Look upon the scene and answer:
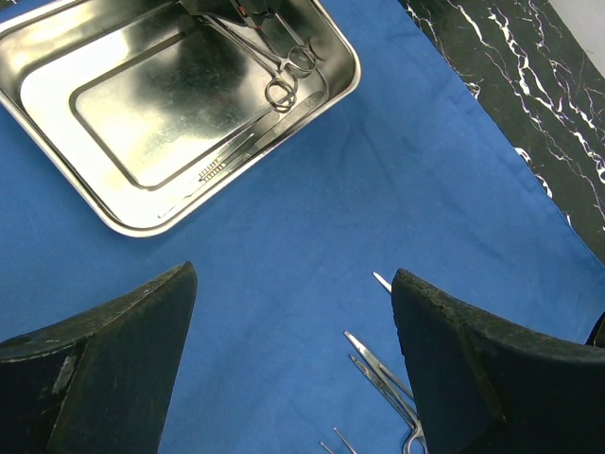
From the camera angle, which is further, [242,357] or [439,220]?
[439,220]

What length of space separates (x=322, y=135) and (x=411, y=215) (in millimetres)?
116

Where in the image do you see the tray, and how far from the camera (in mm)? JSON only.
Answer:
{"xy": [123, 103], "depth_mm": 282}

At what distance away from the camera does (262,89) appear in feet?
1.06

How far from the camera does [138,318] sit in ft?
0.32

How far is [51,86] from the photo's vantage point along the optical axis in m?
0.27

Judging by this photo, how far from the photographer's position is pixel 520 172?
1.367ft

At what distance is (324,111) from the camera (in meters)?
0.32

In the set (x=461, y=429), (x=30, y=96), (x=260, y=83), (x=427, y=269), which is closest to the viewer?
(x=461, y=429)

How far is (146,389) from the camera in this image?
0.10 meters

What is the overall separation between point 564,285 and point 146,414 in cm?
47.5

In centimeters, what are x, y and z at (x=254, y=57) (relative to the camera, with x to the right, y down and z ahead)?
(-3.6, -15.2, 32.6)

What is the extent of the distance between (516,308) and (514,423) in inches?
15.15

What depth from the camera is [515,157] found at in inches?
16.38

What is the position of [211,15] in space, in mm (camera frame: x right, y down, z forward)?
(-67, -169, 291)

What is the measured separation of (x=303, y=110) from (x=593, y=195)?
1.346ft

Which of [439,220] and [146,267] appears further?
[439,220]

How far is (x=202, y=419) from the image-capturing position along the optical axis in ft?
0.89
